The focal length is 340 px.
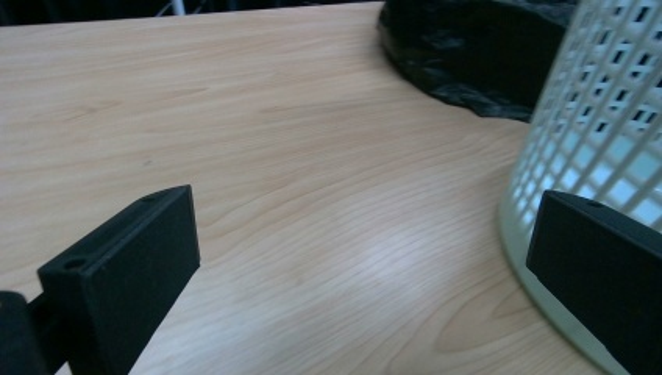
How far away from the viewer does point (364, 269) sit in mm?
190

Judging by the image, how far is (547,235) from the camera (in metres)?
0.09

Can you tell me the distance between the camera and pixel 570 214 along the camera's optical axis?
3.09 inches

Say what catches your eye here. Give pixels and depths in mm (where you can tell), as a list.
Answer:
- worktop (258, 157): 250 mm
- pale basket (601, 127)

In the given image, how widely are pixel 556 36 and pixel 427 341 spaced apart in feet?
0.89

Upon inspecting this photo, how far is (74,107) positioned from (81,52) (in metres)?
0.11

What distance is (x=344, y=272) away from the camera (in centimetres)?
18.8

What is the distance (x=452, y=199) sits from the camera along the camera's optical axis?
235 millimetres

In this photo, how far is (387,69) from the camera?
1.217 ft

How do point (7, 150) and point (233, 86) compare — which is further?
point (233, 86)

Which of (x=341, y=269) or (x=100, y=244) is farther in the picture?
(x=341, y=269)

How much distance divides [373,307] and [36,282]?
6.75 inches

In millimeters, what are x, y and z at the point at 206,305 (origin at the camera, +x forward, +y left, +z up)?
(168, 62, -58)

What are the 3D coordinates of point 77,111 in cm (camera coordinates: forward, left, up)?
(27.1, 20.5, 6.1)

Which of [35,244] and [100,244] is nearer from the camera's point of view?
[100,244]

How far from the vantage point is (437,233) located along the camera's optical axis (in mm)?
212

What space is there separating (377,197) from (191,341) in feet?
0.45

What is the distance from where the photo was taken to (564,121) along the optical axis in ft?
0.54
